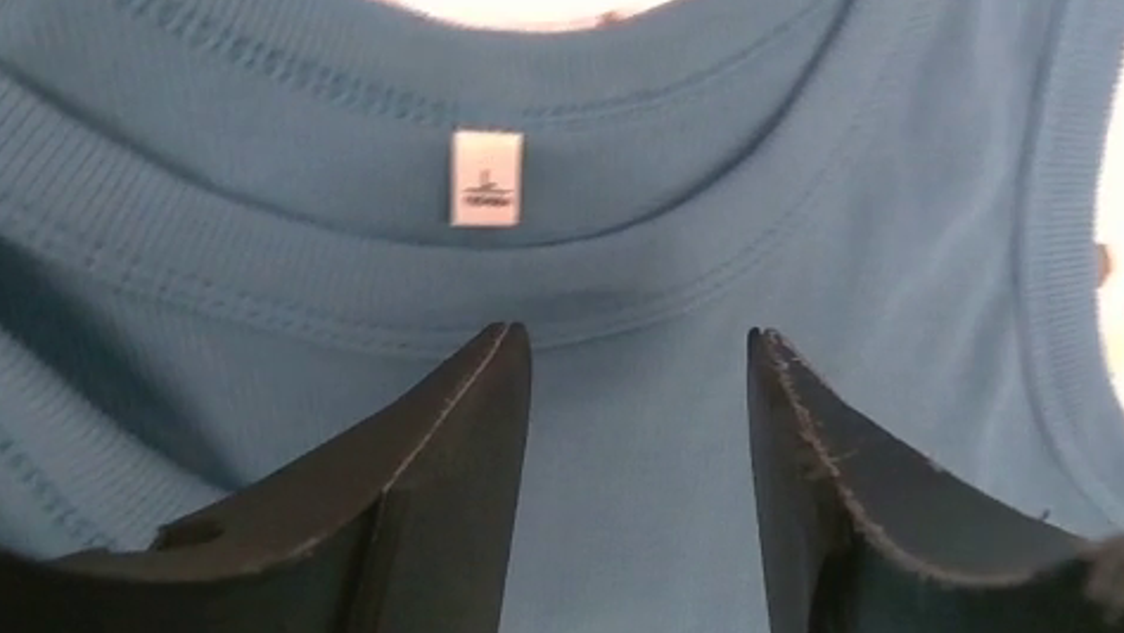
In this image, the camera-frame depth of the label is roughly 16.2 centimeters.
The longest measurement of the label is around 1.7 centimeters.
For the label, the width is 1.2 centimeters.
